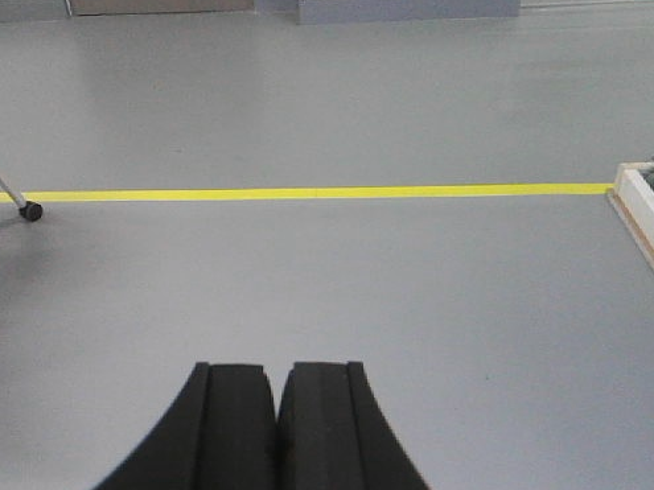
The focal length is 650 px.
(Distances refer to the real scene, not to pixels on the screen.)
The estimated distance from point x=128, y=138 to point x=299, y=190 is 2.3 feet.
By my estimate, point x=538, y=157 is 6.4 feet from the camera.
Measured from the camera, point x=299, y=190 is 6.1 feet away.
Measured point to point, point x=538, y=157 and point x=159, y=299 are 3.8 feet apart.
